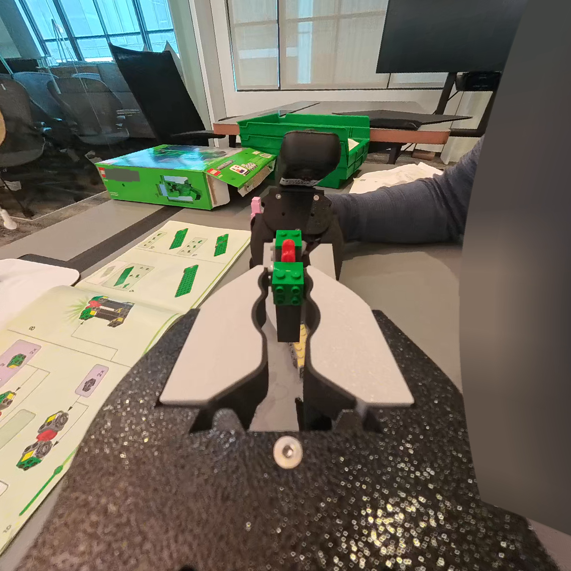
Estimate the true distance between the point at (221, 389) and the point at (245, 21). Round it. Write numbers in words. Four hundred eighty-two centimetres
Work out how far the point at (62, 142) is from the point at (203, 312). Round it. Write numbers in words. Three hundred sixty-seven centimetres
Give the depth of the point at (231, 354) relative to the camera. Round it. Write numbers in words. Eight centimetres
How far does the camera sit from the point at (17, 341)? Round it. Write numbers in words. Twenty-four centimetres
How far from the camera would you say the point at (245, 21) is? Round it. Write numbers in words. Three hundred twenty-four centimetres
